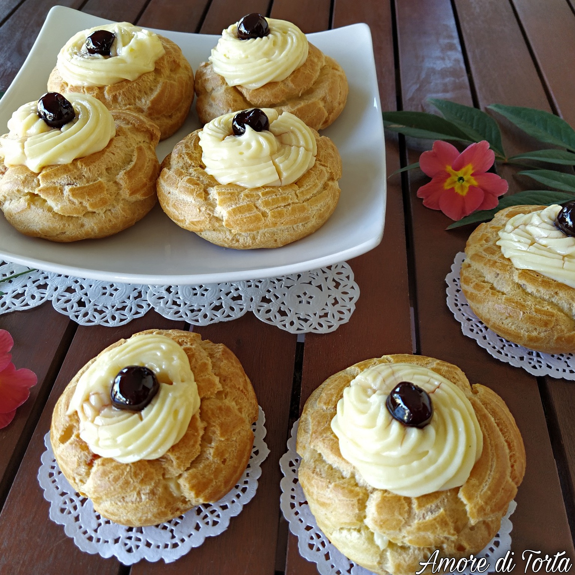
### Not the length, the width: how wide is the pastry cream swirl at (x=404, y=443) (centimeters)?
5.9 cm

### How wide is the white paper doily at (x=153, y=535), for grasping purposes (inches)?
3.4 in

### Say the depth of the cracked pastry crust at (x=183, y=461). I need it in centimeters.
30.1 cm

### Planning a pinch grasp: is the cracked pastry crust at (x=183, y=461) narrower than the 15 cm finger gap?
Yes

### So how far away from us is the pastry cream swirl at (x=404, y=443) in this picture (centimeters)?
29.0 cm

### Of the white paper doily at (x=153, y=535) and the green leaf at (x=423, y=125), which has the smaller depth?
The white paper doily

